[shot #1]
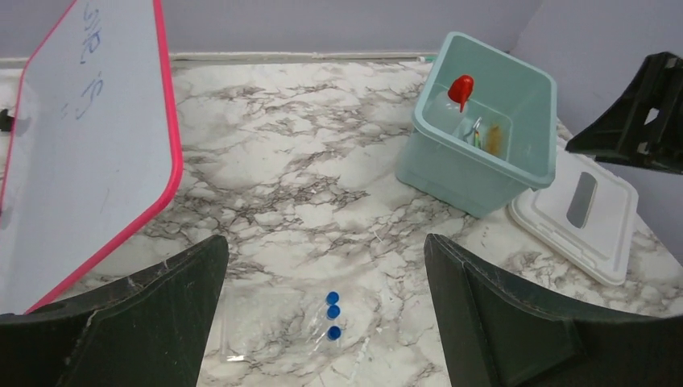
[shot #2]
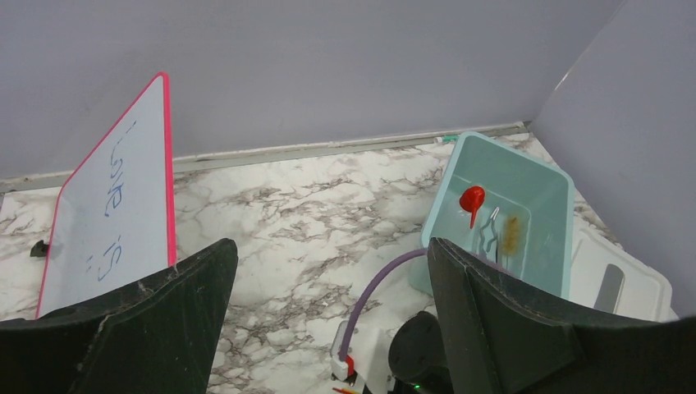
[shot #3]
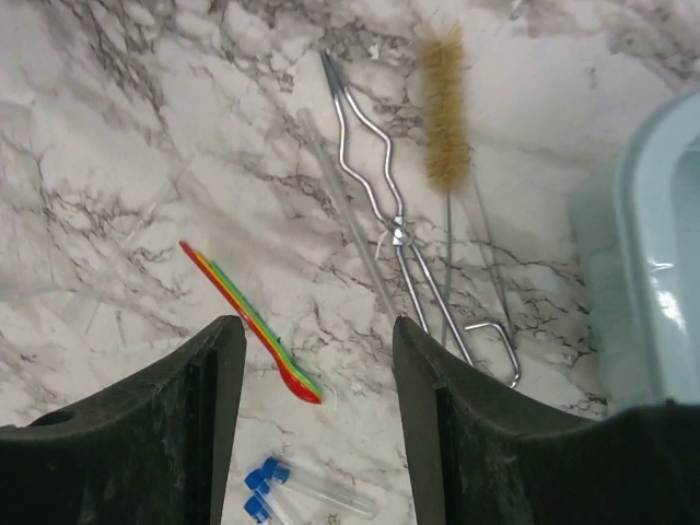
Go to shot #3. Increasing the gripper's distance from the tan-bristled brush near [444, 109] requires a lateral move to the left.
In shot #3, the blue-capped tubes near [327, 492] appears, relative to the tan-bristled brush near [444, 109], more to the left.
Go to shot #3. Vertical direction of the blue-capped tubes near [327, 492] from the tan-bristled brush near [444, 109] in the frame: down
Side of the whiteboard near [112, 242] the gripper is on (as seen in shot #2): right
